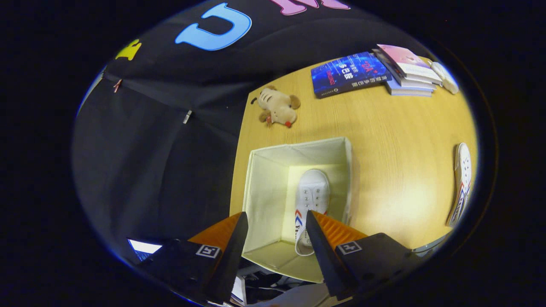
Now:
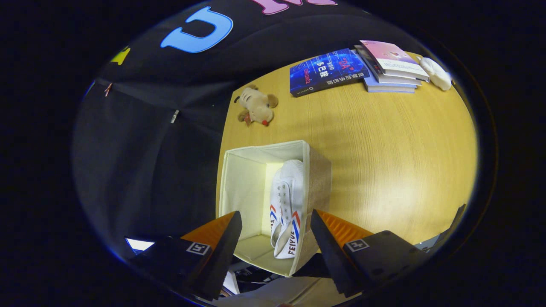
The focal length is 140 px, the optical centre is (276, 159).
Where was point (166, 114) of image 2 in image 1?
[178, 114]
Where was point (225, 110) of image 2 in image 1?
[241, 112]
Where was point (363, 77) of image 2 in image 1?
[386, 80]
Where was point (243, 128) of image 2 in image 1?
[263, 129]
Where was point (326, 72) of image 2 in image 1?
[350, 74]
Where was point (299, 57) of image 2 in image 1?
[318, 59]
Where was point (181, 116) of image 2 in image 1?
[194, 116]
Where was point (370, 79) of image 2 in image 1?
[393, 83]
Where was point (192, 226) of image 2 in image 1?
[200, 230]
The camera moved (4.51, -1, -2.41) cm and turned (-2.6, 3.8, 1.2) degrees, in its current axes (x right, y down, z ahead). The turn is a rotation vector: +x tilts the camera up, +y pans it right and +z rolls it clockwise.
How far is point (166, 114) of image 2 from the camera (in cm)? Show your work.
In image 1: (178, 114)
Lens distortion: too large to triangulate
Depth: about 69.5 cm
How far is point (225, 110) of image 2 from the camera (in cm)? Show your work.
In image 1: (241, 112)
Lens distortion: too large to triangulate
Depth: about 94.7 cm
